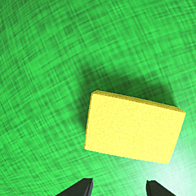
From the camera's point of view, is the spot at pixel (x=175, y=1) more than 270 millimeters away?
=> No.
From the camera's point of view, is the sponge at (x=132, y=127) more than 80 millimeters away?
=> Yes.
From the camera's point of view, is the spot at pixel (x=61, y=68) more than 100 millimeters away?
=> Yes.
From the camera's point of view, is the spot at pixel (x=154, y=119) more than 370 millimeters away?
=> No.
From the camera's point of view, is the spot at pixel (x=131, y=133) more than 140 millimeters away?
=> Yes.
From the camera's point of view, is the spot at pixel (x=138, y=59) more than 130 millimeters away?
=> Yes.
